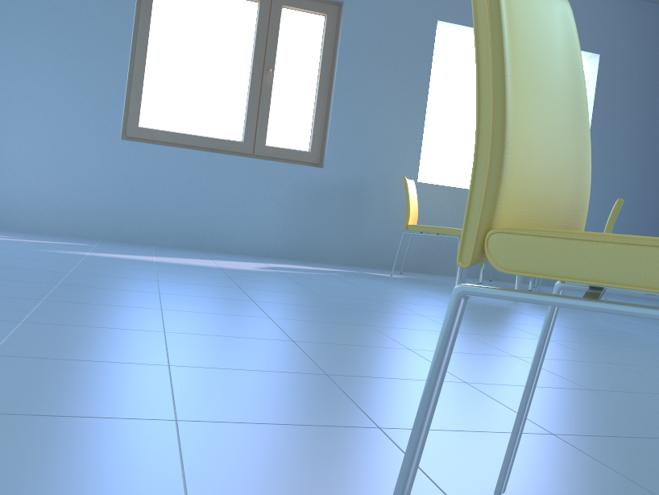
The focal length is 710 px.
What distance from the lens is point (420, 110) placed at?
554cm

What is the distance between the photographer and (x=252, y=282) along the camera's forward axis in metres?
3.45

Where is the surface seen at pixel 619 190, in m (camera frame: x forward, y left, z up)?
(6.03, -2.48, 0.49)

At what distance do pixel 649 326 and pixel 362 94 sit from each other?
2765mm

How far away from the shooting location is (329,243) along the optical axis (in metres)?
5.43

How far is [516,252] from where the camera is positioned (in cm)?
63

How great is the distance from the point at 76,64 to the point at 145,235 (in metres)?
1.25

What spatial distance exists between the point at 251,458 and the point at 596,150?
5559mm

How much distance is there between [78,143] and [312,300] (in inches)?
106

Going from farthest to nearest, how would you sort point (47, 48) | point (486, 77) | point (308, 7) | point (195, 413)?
point (308, 7) > point (47, 48) > point (195, 413) > point (486, 77)

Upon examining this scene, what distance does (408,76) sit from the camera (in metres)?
5.49

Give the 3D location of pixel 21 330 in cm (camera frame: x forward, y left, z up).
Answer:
(174, 74, -20)

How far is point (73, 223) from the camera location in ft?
16.3

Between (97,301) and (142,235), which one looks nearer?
(97,301)

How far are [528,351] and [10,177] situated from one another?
3846 mm

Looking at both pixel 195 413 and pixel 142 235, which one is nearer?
pixel 195 413

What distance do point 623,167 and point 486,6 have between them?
232 inches

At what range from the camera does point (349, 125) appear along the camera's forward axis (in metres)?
5.40

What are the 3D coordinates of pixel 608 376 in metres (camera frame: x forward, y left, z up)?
(2.06, -0.81, -0.37)

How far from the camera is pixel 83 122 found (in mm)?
4943

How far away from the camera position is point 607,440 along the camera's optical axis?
1.36 m

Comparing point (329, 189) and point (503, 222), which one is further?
point (329, 189)

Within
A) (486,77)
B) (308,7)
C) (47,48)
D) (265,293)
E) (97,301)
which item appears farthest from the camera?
(308,7)
